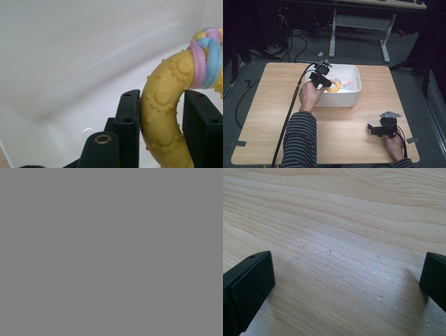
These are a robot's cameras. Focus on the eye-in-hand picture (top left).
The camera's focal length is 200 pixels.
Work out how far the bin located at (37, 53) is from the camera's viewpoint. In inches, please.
About 8.2 inches.
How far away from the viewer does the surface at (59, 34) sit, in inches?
About 8.1 inches.
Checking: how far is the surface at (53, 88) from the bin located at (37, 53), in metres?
About 0.057 metres.
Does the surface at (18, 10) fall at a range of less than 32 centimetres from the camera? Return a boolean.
True
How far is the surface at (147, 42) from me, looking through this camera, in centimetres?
About 27.2 centimetres.
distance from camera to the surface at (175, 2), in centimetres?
About 25.2 centimetres.
